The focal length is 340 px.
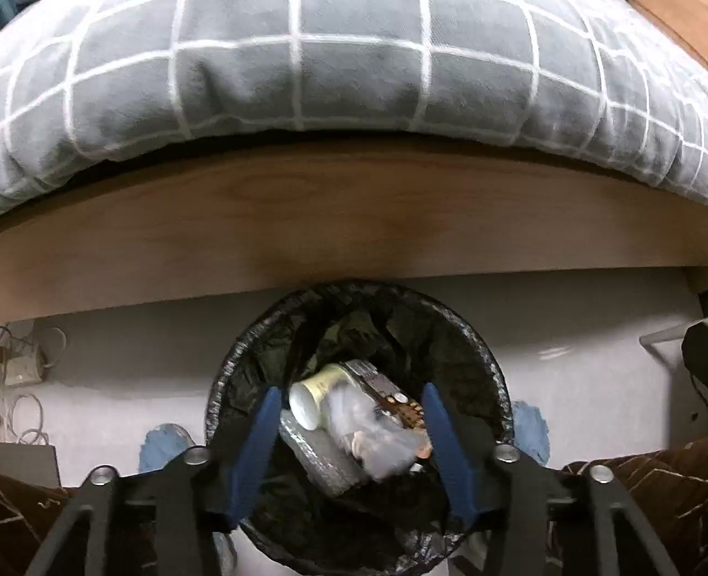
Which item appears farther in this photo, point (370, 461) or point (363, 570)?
point (370, 461)

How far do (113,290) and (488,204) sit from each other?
331 mm

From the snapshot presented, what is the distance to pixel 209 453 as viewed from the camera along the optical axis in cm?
7.4

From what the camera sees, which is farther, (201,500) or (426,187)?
(426,187)

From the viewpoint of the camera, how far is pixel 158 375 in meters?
0.504

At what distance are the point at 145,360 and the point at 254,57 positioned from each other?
57.4cm

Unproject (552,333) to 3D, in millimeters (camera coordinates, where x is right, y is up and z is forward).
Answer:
(400, -85, 589)

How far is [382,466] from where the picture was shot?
1.221 feet

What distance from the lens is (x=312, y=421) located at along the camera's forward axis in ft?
1.325

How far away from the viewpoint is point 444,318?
12.30 inches

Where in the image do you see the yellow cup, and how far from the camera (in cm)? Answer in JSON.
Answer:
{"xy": [312, 395], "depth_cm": 40.8}

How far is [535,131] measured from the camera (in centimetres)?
13.1

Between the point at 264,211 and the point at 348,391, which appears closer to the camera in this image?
the point at 264,211

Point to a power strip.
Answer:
[18, 366]

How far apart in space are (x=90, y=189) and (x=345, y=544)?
1.178ft

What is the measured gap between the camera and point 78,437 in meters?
0.441

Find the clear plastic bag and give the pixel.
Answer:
(369, 434)

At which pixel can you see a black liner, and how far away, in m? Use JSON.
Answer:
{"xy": [484, 366], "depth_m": 0.299}

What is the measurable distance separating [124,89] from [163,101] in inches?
0.75

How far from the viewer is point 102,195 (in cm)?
15.5

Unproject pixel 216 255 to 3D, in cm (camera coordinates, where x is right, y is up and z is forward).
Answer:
(-10.5, 2.6, 24.1)
